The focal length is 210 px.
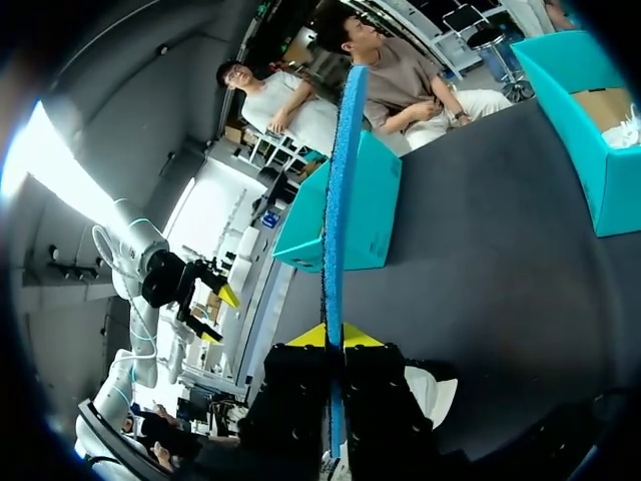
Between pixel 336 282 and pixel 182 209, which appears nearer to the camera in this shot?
pixel 336 282

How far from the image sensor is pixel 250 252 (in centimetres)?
223.1

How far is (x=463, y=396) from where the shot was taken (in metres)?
0.185

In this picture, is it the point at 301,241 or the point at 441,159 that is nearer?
the point at 441,159

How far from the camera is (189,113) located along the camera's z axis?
2.879 m

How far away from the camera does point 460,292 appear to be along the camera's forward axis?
26.6cm

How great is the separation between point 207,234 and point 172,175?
68.04 inches

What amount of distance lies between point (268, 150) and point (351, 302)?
15.113 ft

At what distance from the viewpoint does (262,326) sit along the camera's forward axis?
1.065 metres

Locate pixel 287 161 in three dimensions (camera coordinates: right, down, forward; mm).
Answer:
(-1079, -1886, 4329)

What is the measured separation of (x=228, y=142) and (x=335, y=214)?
566.5 cm

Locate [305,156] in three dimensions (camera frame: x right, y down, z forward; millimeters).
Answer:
(-603, -1774, 3864)

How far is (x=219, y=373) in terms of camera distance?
200.5cm

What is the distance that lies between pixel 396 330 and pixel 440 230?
0.626 feet

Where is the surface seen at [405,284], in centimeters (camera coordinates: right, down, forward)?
(12.4, 6.8, 36.3)

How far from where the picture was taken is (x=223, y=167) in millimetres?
4305

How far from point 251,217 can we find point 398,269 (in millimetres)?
4525

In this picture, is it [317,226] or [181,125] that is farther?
[181,125]

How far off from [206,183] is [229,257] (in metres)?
2.037

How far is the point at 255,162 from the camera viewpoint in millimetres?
4461

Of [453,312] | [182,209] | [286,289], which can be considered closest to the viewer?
[453,312]

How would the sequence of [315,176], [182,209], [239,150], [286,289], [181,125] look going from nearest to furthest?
[315,176], [286,289], [181,125], [182,209], [239,150]

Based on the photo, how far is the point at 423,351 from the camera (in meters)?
0.272
